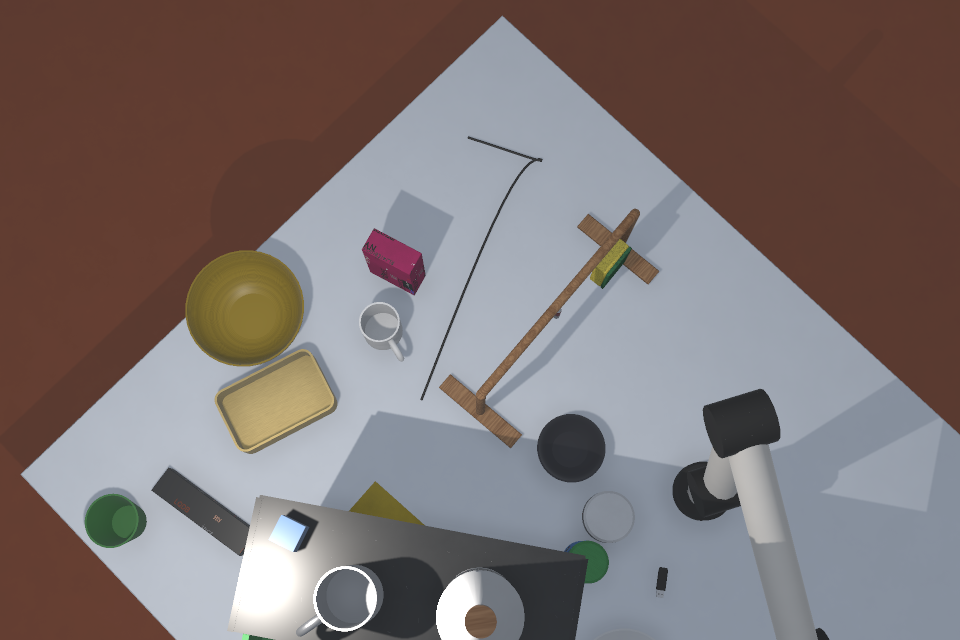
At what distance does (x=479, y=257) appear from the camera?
205.5 centimetres

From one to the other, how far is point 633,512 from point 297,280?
2.225 ft

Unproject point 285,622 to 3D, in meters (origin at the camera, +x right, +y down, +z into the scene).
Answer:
(-0.230, 0.358, 1.394)

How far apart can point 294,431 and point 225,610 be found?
313 mm

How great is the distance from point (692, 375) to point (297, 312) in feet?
2.242

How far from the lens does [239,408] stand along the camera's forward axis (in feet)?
6.571

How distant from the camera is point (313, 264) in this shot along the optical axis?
2054 millimetres

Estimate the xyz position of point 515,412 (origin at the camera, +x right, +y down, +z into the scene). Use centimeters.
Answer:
(6.0, 15.8, 200.6)

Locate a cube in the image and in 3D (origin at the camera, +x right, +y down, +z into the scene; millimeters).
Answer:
[288, 533], at (-225, 250, 1381)

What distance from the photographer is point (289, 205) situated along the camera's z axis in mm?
2753

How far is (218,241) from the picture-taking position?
8.977 feet

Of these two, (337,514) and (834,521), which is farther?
(834,521)

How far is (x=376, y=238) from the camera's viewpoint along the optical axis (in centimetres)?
189.6

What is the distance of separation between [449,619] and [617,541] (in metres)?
0.835

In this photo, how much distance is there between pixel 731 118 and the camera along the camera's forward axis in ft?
9.180

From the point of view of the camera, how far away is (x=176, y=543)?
196.3 cm

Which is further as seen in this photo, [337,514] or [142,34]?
[142,34]

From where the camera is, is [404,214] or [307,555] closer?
[307,555]

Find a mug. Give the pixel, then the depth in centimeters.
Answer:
(345,599), 139.5 centimeters
